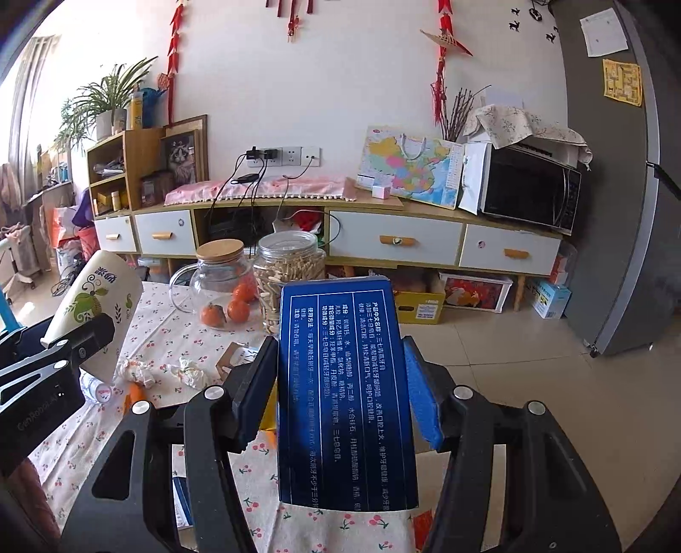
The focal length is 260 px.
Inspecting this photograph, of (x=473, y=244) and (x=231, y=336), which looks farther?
(x=473, y=244)

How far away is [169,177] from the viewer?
1.039 meters

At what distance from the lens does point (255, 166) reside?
1.051 metres

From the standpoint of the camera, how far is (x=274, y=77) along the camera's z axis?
86.9 cm

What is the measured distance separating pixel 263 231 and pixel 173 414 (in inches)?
40.20

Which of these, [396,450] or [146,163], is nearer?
[396,450]

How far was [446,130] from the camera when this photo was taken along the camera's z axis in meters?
0.883

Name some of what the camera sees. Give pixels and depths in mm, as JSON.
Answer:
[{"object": "blue box", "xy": [345, 391], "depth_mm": 96}]

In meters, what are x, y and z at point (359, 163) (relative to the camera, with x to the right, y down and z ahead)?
(0.078, -0.479, 1.027)

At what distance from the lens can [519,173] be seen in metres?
0.674

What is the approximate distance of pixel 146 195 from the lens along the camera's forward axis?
94.2 centimetres

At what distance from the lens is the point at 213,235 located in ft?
3.185

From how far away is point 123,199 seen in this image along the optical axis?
3.217ft

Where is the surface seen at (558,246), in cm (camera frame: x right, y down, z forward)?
(89.5, -12.7, 79.7)

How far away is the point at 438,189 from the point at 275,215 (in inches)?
25.57

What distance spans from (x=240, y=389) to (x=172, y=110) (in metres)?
1.485

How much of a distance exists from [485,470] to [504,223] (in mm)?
980

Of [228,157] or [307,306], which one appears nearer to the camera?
[307,306]
